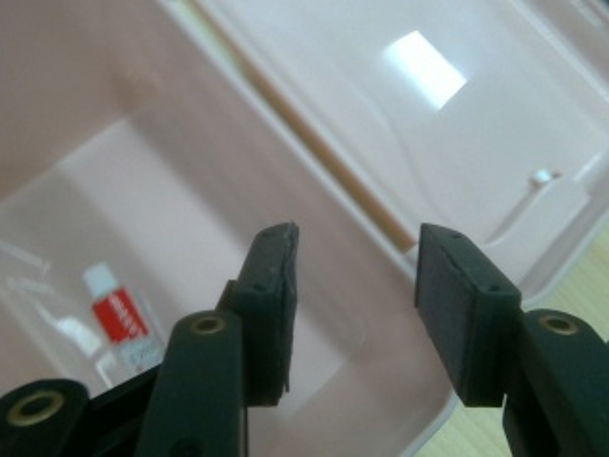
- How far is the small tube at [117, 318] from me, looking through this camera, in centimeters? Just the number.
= 24.1
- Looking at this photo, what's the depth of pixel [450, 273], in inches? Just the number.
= 3.2
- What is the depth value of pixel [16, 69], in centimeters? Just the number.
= 18.5
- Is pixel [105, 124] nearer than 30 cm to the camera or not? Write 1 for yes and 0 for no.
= 1
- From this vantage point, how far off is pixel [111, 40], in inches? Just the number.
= 8.0
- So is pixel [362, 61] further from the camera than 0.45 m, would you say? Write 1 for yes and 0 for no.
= 0
